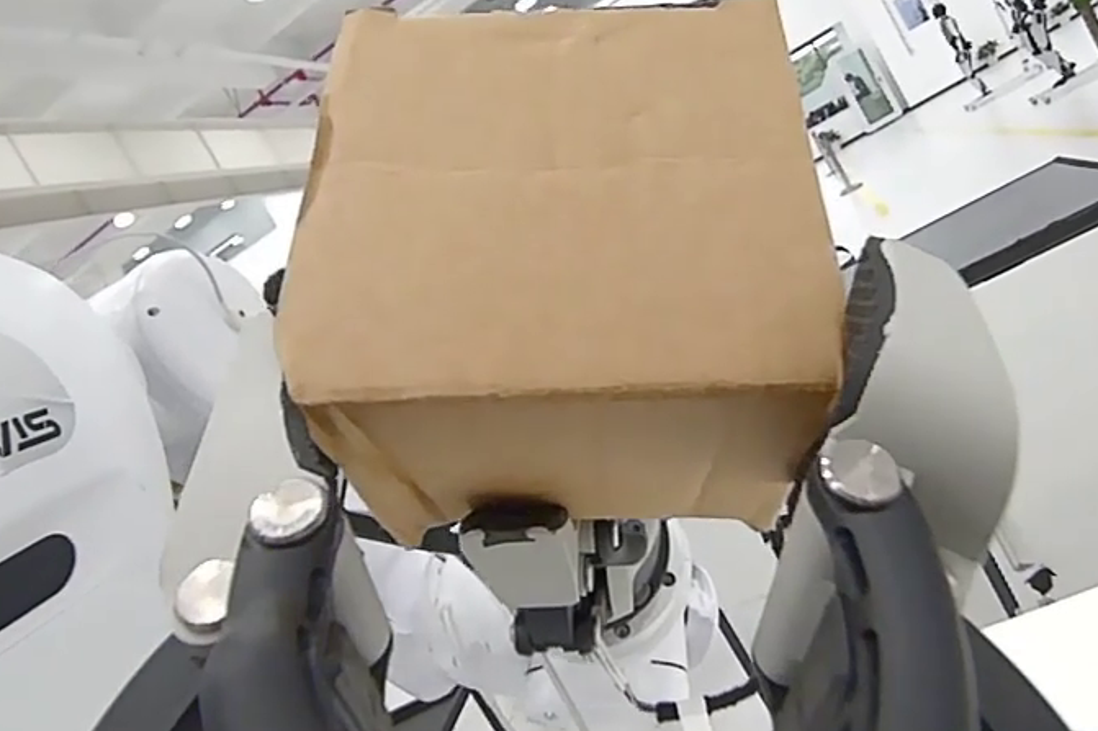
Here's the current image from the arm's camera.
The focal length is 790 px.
How wide must the gripper open to fit around the carton? Roughly is fine. Spell it out.
seventy-two millimetres
